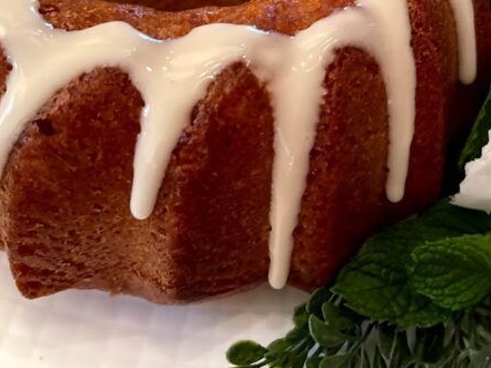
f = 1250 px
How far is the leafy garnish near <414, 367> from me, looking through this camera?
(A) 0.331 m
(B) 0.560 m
(A)

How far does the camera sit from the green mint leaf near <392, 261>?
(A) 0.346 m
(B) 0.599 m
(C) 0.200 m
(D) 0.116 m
(A)

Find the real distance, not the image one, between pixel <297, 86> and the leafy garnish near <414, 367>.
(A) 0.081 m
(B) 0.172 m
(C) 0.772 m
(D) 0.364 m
(A)

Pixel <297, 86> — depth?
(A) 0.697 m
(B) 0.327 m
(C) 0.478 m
(B)

